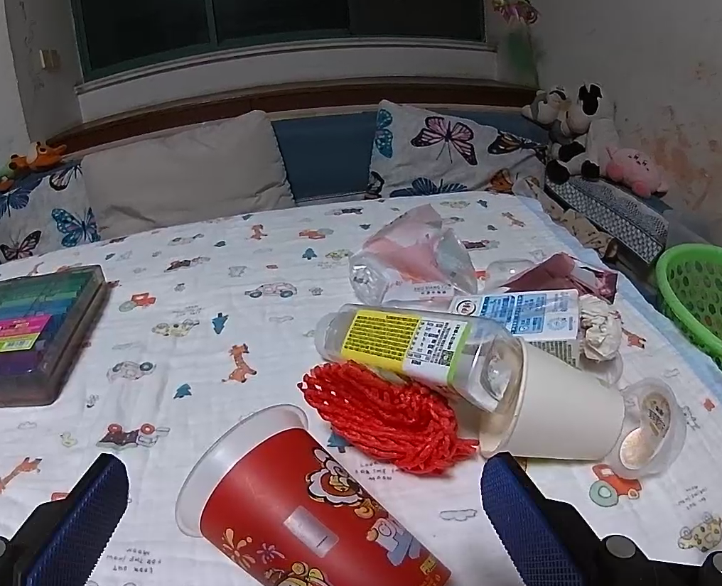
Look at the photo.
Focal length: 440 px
- What depth does the camera see point (446, 288) at in centimeters? Reply in plain English.
- The distance between the lens and point (446, 288) is 41.7 centimeters.
- How far is the toppled red cup near (311, 540) from where the picture was taken in centimeters? Reply in plain English.
- In camera coordinates, the toppled red cup near (311, 540) has a depth of 15.6 centimeters.
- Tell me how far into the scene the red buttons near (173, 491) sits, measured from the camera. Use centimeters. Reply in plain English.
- No red buttons in view, so I can't say.
